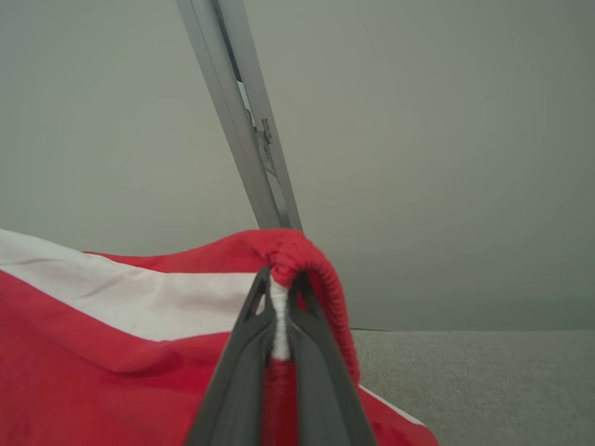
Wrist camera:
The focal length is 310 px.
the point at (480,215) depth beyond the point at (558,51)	10.6 centimetres.
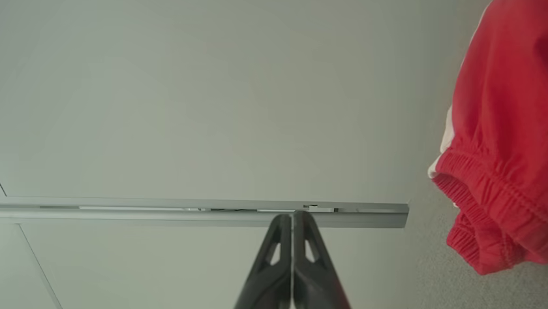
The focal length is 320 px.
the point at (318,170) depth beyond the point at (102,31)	10.3 centimetres.
